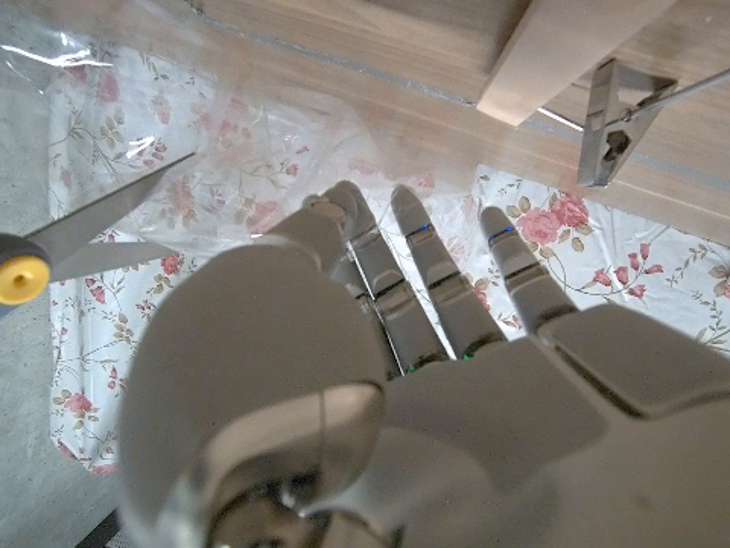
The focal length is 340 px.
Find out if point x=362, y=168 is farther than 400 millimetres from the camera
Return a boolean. true
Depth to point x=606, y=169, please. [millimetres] 154
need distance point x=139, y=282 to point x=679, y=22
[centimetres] 87.7
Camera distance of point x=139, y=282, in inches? 29.7
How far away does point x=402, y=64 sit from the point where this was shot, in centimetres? 24.1
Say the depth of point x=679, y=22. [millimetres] 113
